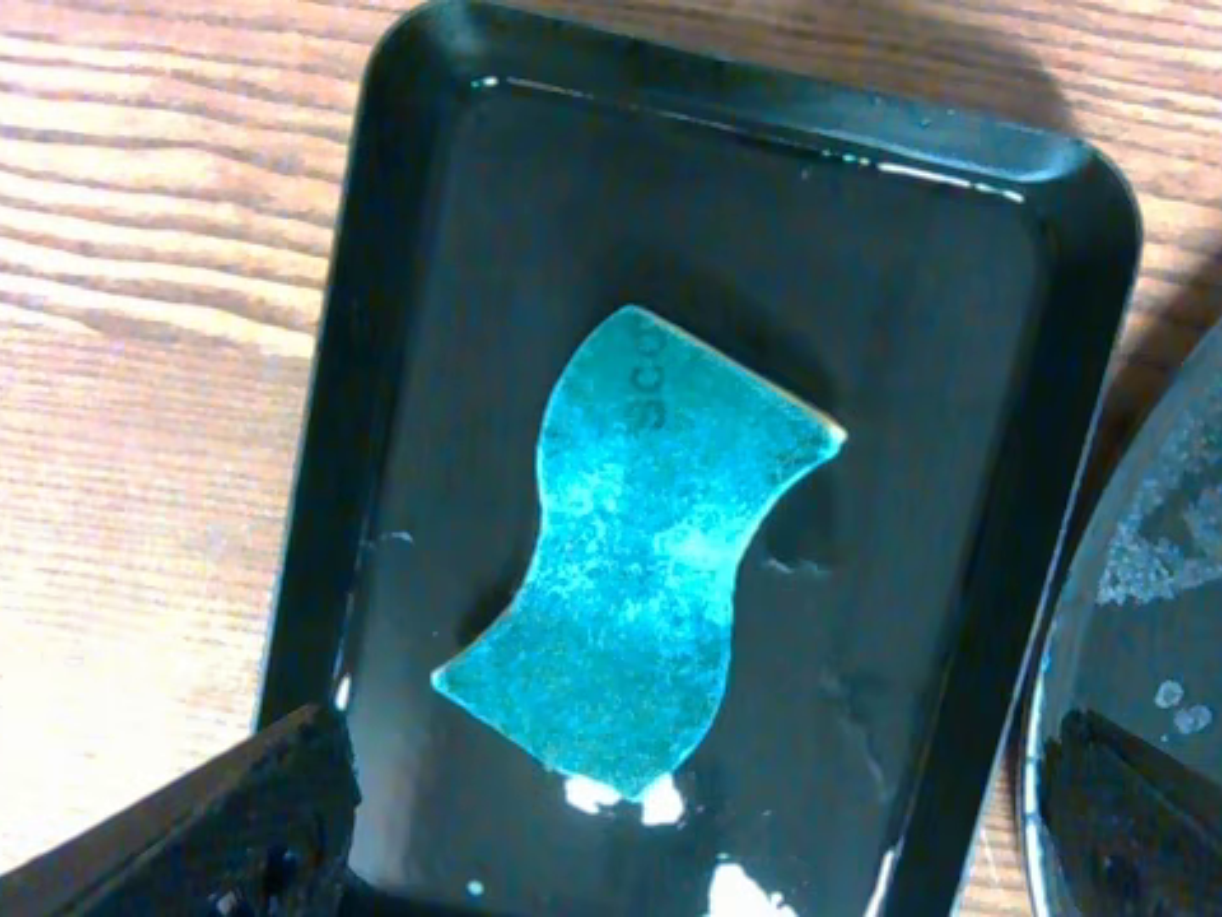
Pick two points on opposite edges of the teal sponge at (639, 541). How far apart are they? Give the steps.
True size ≈ 11.5 cm
Edge pixels: (537, 761), (726, 357)
Size in pixels = √((726 - 537)² + (761 - 357)²) = 446 px
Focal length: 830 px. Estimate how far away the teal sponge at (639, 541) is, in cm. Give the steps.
Distance = focal length × true size / size in pixels = 830 × 11.5 / 446 = 21.4 cm
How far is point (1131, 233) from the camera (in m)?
0.19
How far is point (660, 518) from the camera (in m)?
0.21
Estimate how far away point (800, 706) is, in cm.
24.5
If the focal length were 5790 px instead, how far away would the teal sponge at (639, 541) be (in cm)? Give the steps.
Distance = focal length × true size / size in pixels = 5790 × 11.5 / 446 = 149.3 cm
